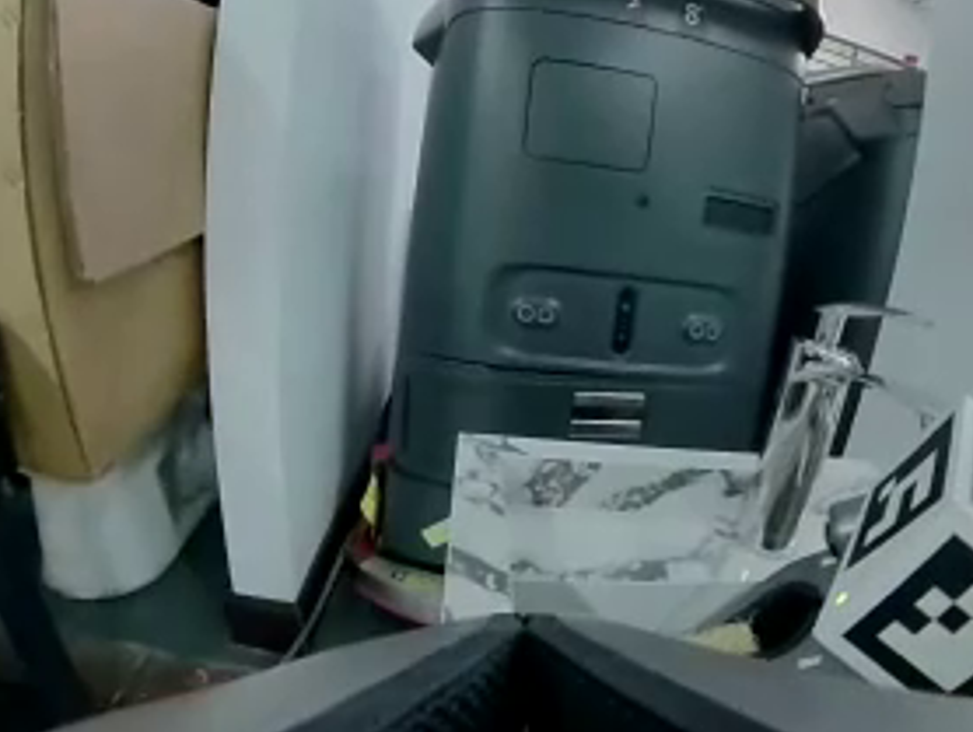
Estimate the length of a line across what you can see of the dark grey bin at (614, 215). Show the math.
Actual span ≈ 53.2 cm
Opposite edges: (409, 227), (786, 252)
Span in pixels = √((786 − 409)² + (252 − 227)²) = 378 px
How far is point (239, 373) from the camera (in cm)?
58.6
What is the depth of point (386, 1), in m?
0.83
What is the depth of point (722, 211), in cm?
66.9
